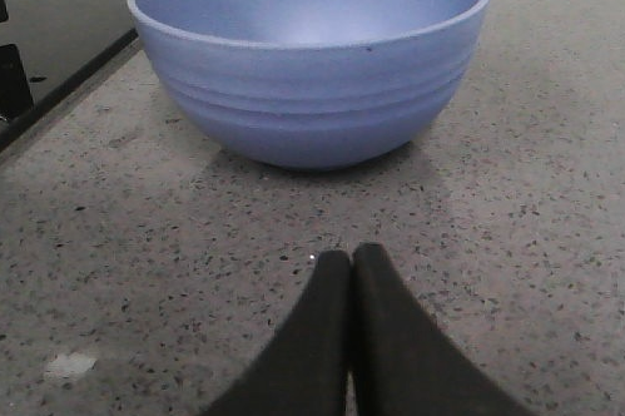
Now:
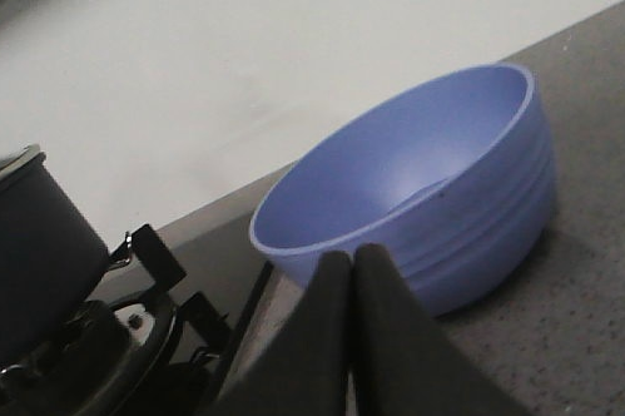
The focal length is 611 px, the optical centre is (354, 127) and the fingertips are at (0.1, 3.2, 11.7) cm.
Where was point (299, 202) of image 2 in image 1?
out of view
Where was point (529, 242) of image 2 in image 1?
[401, 139]
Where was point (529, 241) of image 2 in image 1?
[402, 138]
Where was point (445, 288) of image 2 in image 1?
[314, 142]
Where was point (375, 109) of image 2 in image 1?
out of view
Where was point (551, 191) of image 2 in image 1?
[443, 104]
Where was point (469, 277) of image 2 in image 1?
[341, 141]
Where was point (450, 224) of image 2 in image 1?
[359, 82]
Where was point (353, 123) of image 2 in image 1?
out of view
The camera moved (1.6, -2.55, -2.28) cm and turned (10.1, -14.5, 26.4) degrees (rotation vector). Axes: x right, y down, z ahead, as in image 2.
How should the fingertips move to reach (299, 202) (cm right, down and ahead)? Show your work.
In image 1: out of view, so can't triangulate
Estimated depth ≈ 33.1 cm
Right of the camera = (x − centre x) × depth ÷ focal length = (299 − 354) × 33.1 ÷ 611 = -3.0 cm
Down from the camera = (y − centre y) × depth ÷ focal length = (202 − 127) × 33.1 ÷ 611 = 4.1 cm
Offset = (right, down, depth) − fingertips = (-3.0, 4.1, 33.1) − (0.1, 3.2, 11.7) = (-3.1, 0.9, 21.4) cm
Between the fingers? no
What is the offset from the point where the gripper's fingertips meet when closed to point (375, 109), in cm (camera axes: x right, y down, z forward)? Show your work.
In image 1: out of view, so can't triangulate
Estimated depth ≈ 35.9 cm
Right of the camera = (x − centre x) × depth ÷ focal length = (375 − 354) × 35.9 ÷ 611 = 1.2 cm
Down from the camera = (y − centre y) × depth ÷ focal length = (109 − 127) × 35.9 ÷ 611 = -1.1 cm
Offset = (right, down, depth) − fingertips = (1.2, -1.1, 35.9) − (0.1, 3.2, 11.7) = (1.1, -4.3, 24.2) cm
Between the fingers? no
